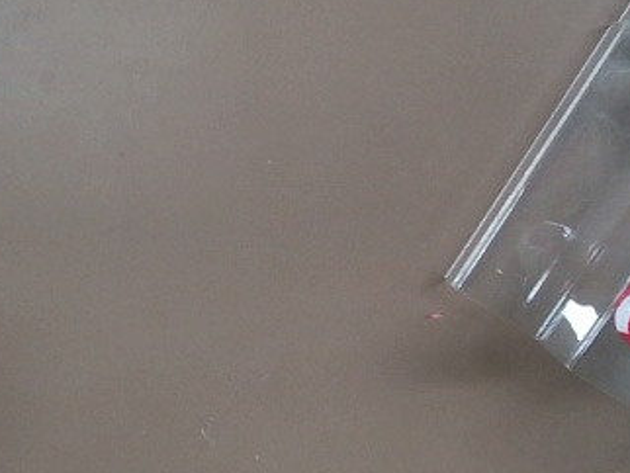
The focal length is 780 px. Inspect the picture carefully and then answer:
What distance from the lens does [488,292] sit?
1.976ft

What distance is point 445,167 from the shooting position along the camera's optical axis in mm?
588

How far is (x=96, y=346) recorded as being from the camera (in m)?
0.62

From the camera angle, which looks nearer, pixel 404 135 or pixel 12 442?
pixel 404 135

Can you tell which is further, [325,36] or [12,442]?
[12,442]

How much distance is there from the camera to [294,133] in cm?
58.6

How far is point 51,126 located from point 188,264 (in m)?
0.15

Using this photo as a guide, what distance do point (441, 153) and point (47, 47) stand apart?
307 mm

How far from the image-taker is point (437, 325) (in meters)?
0.61

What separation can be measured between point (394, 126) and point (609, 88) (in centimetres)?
15.4

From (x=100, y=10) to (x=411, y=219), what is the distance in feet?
0.92

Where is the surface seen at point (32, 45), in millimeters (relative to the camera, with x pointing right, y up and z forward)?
(-214, 144, 578)

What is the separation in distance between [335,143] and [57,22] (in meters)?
0.23

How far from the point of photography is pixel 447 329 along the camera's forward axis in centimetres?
60.9

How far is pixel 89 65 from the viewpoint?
57.9cm

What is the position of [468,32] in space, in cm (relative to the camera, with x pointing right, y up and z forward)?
(11.1, 14.9, 57.0)

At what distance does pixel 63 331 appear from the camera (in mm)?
616

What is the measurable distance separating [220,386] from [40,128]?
24.7 cm

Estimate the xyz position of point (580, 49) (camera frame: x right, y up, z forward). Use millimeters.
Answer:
(191, 135, 570)

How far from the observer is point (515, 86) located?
22.69 inches
